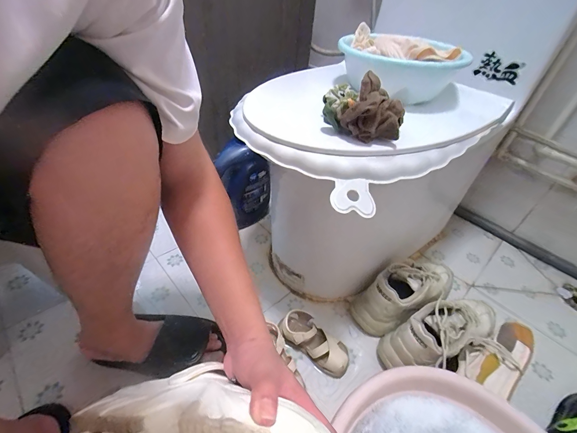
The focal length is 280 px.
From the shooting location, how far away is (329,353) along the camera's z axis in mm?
549

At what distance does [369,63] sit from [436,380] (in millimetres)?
506

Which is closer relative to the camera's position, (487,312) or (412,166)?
(412,166)

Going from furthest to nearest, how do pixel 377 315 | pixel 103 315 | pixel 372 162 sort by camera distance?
pixel 377 315
pixel 103 315
pixel 372 162

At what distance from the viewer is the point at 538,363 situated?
63.2 cm

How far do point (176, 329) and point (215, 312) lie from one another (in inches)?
9.79

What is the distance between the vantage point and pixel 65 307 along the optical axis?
60.8 cm

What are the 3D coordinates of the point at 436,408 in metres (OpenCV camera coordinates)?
(0.227, 0.295, 0.429)

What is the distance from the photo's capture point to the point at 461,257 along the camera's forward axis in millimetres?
858

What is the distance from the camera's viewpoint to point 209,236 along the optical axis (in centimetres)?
35.1

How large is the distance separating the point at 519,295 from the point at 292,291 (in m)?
0.619

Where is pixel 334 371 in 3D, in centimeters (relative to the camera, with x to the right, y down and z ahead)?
(9.0, 30.2, 54.4)

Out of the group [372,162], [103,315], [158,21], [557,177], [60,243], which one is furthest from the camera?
[557,177]

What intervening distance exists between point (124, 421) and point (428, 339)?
47.2 centimetres

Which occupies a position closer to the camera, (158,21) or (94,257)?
(158,21)

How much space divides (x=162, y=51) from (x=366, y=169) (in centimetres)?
26.1

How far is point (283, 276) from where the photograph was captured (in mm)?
683

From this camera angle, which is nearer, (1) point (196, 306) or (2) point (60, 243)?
(2) point (60, 243)

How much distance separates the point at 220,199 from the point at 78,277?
0.180m

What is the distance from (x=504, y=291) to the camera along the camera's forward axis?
2.463 ft

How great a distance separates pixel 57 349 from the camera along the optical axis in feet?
1.843

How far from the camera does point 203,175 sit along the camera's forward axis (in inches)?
14.25

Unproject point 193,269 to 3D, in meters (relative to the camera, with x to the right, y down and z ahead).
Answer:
(-0.122, 0.069, 0.361)
